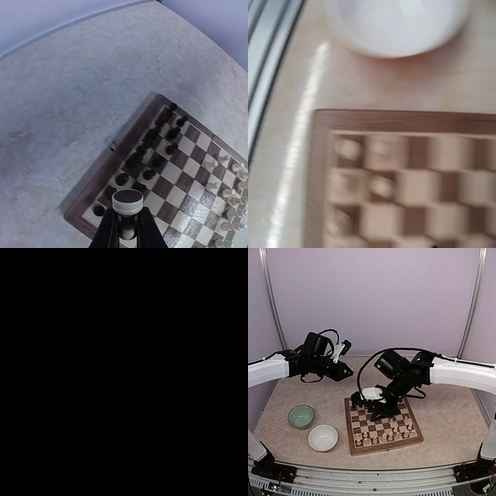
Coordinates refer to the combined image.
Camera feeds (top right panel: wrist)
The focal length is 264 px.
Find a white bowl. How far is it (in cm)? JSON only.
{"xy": [397, 26], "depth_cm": 25.6}
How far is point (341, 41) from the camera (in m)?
0.27
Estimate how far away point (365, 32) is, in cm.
24.7
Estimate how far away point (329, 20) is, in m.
0.27
